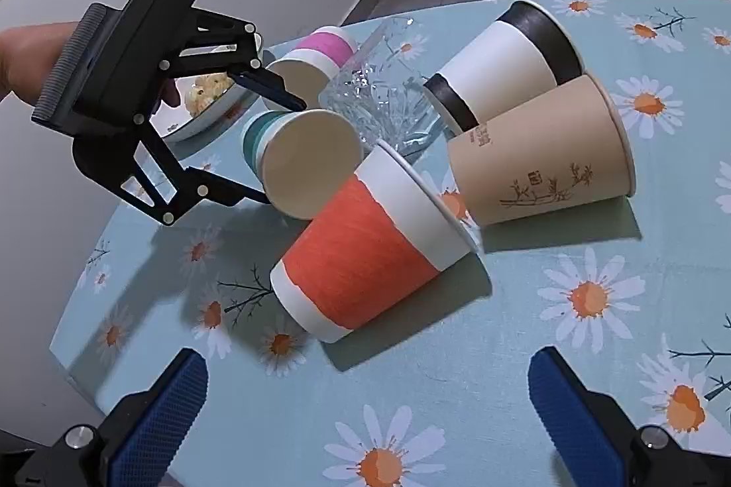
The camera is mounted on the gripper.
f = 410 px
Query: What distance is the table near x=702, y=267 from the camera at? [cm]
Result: Approximately 15.6 centimetres.
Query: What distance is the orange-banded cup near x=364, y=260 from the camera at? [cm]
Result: Approximately 18.8 centimetres.
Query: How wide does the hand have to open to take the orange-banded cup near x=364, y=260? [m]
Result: About 0.061 metres, judging by the image.
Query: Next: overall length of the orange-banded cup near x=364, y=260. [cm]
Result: It's 9.0 centimetres long.
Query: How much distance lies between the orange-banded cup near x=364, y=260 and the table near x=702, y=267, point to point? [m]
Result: Estimated: 0.177 metres.
